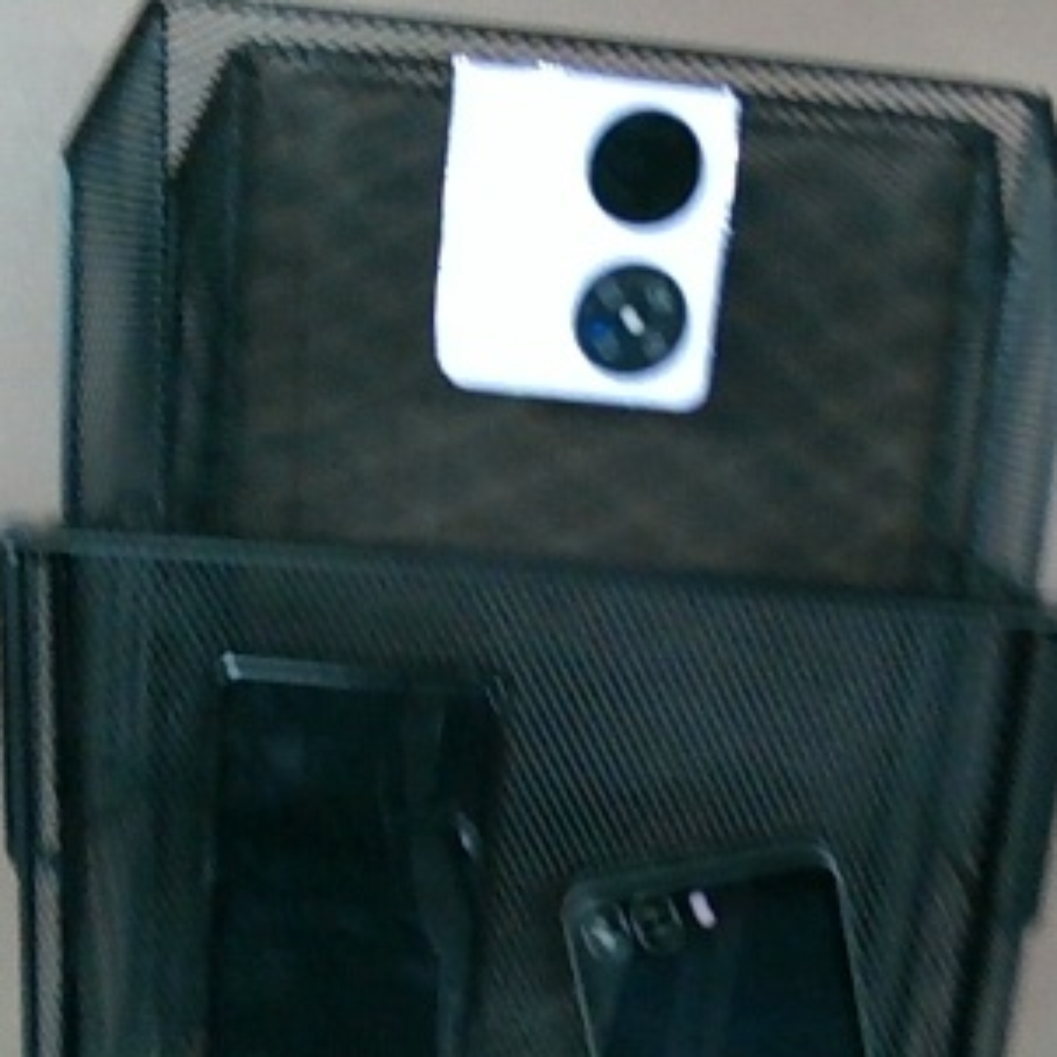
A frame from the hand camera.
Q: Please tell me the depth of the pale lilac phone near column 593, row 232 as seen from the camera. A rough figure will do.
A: Close to 37 cm.
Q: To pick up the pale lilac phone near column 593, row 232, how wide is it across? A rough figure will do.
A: roughly 8 cm
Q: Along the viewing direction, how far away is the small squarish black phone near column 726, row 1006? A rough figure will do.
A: I'd estimate 35 cm.
